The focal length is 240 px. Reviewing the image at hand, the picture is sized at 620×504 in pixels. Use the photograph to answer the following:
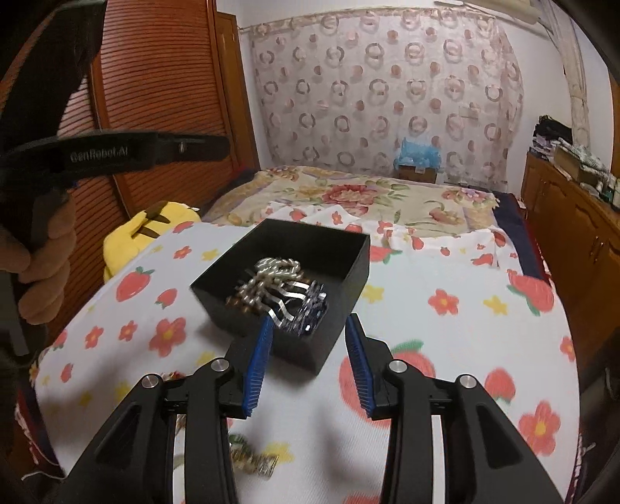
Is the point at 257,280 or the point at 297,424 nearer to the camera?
the point at 297,424

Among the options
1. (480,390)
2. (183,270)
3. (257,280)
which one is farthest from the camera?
(183,270)

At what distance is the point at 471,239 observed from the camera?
66.9 centimetres

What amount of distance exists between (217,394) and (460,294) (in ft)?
0.813

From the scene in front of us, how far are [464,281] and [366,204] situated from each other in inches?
33.16

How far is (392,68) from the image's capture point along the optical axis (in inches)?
51.43

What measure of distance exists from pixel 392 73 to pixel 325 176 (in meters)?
1.116

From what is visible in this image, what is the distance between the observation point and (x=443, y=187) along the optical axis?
3.544 ft

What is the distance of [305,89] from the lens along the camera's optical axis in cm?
166.5

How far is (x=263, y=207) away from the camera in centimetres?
102.8

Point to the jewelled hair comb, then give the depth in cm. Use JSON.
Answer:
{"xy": [298, 306], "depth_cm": 21.7}

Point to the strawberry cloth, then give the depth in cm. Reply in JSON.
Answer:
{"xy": [446, 349], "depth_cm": 17.5}

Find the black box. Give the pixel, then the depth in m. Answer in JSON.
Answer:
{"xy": [351, 271], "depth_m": 0.189}

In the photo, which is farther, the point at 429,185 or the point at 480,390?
the point at 429,185

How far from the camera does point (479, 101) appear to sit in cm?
114.5

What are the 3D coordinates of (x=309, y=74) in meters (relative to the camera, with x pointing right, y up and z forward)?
(0.001, 1.579, 1.561)

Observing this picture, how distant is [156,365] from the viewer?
195mm

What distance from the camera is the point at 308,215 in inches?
37.11

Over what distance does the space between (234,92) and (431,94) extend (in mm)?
1617

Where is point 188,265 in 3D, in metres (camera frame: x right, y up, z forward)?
(-0.180, -0.006, 0.327)
